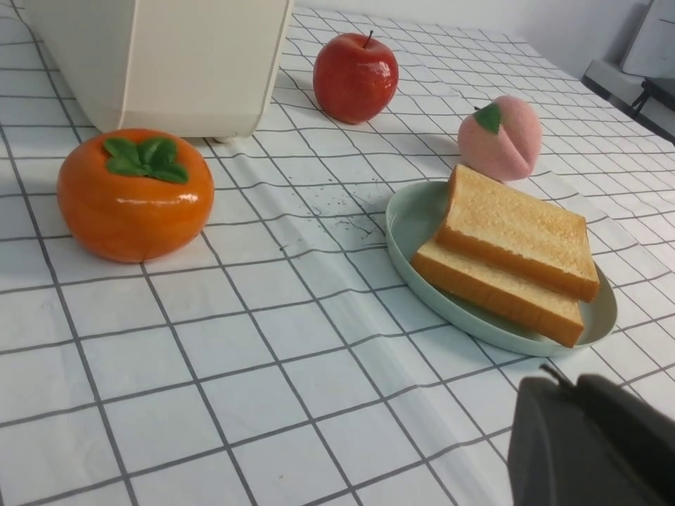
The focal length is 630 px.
Locate the plate and estimate the distance from the camera (cm).
(420, 217), 51.3 centimetres
